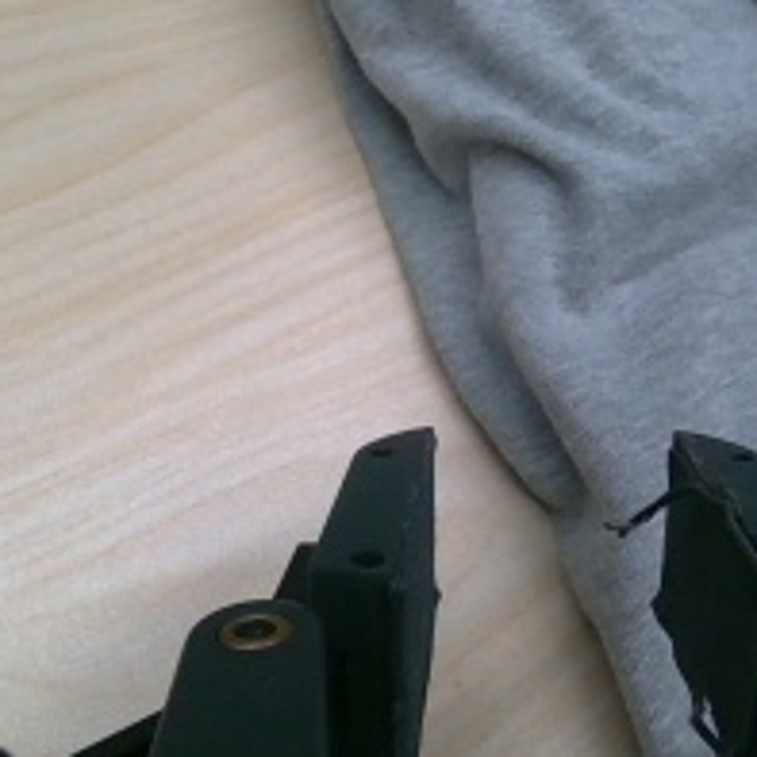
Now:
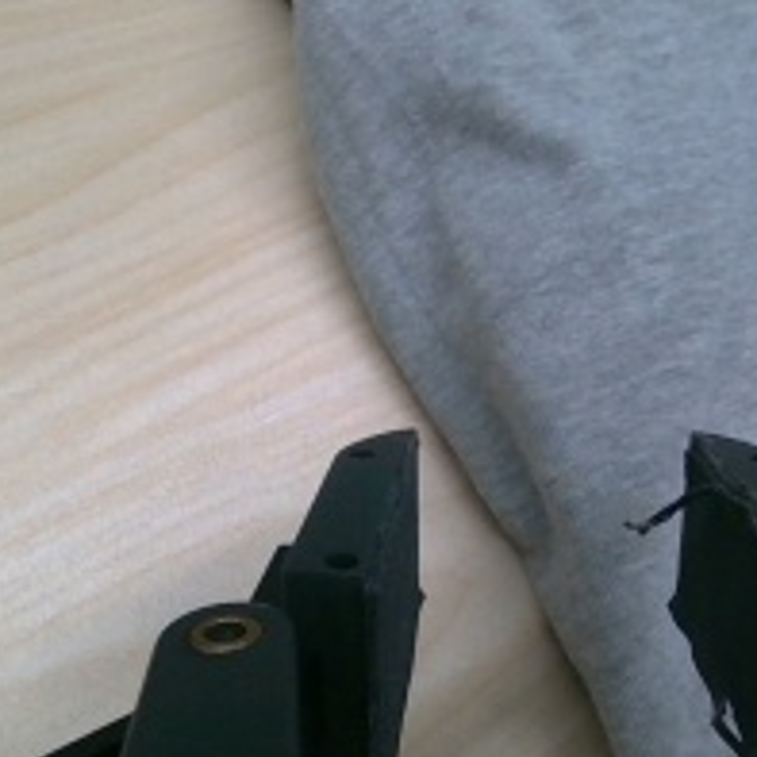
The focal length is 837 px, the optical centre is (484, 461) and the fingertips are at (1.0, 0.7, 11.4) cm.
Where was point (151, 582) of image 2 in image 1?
[203, 515]
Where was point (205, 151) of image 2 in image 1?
[249, 125]
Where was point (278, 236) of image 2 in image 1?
[320, 203]
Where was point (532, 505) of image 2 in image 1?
[564, 471]
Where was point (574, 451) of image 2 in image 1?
[582, 419]
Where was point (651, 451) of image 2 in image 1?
[654, 416]
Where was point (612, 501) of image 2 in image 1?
[624, 463]
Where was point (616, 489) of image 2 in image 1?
[626, 451]
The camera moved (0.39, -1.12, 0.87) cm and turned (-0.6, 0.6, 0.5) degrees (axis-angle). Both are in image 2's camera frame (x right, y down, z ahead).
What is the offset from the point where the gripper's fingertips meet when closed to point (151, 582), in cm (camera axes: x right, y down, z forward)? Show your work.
In image 1: (203, 515)
Lens distortion: small
Corrected for the turn = (203, 515) rotated by (0.6, -0.6, -0.5) degrees = (194, 509)
Disparity in y = 509 - 582 = -73 px
Pixels from centre = 509 - 461 = 48 px
Depth = (focal length · move down - pixels from centre · move ahead) / disparity = (837 · (-1.12) - 48 · 0.87) / (-73) = (-937.44 - 41.76) / (-73) = -979.2 / (-73) = 13.4 cm
Right of the camera = (x - centre x) · depth / focal length = (151 - 484) · 13.4 / 837 = -5.3 cm
Down from the camera = (y - centre y) · depth / focal length = (582 - 461) · 13.4 / 837 = 1.9 cm
Offset = (right, down, depth) - fingertips = (-5.3, 1.9, 13.4) - (1.0, 0.7, 11.4) = (-6.3, 1.2, 2.0) cm
Is that point where the fingertips would close? no
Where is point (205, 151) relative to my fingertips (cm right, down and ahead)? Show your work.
In image 1: (249, 125)
Lens distortion: small
Corrected for the turn = (249, 125) rotated by (0.6, -0.6, -0.5) degrees = (236, 116)
Disparity in y = 116 - 151 = -35 px
Pixels from centre = 116 - 461 = -345 px
Depth = (focal length · move down - pixels from centre · move ahead) / disparity = (837 · (-1.12) - (-345) · 0.87) / (-35) = (-937.44 - (-300.15)) / (-35) = -637.29 / (-35) = 18.2 cm
Right of the camera = (x - centre x) · depth / focal length = (205 - 484) · 18.2 / 837 = -6.1 cm
Down from the camera = (y - centre y) · depth / focal length = (151 - 461) · 18.2 / 837 = -6.7 cm
Offset = (right, down, depth) - fingertips = (-6.1, -6.7, 18.2) - (1.0, 0.7, 11.4) = (-7.1, -7.4, 6.8) cm
Is that point where the fingertips would close? no
